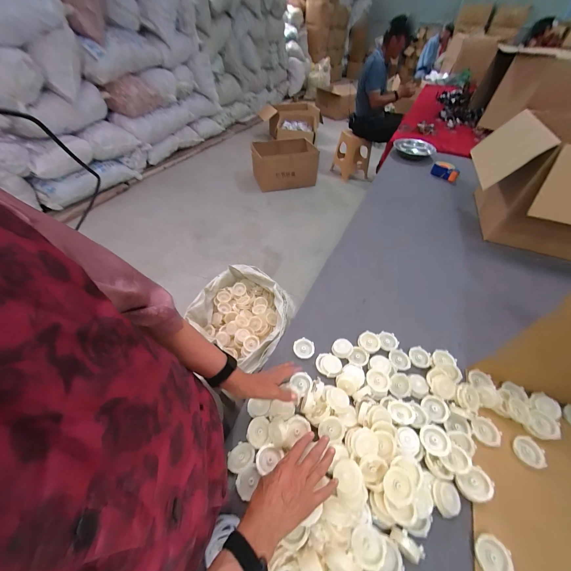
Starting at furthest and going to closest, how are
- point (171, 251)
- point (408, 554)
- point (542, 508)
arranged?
1. point (171, 251)
2. point (542, 508)
3. point (408, 554)

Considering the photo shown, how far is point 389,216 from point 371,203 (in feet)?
0.461

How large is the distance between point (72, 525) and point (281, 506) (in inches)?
12.88

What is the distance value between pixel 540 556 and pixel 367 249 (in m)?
1.358

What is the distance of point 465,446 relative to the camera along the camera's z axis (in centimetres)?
52.5

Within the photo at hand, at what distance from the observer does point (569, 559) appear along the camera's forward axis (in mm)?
436

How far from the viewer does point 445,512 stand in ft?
1.516

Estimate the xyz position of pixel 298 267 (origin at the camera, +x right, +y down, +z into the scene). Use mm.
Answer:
(93, -131, 1766)

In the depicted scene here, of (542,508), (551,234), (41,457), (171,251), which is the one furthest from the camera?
(171,251)

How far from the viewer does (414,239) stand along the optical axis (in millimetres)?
1331

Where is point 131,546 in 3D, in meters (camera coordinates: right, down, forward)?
(-0.104, 0.176, 0.162)

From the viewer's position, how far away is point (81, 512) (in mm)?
143

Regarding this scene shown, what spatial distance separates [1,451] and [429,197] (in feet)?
5.423

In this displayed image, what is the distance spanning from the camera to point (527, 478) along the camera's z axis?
0.513 meters

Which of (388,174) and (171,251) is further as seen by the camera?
(171,251)

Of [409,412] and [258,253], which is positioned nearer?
[409,412]

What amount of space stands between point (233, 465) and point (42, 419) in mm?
463

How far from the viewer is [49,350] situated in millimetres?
147

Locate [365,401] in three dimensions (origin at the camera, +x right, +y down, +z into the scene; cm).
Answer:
(19.0, 27.4, 56.8)

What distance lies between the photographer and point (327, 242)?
1.999 m

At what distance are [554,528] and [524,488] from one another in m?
0.061

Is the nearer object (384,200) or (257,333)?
(257,333)

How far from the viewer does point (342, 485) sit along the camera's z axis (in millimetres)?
451
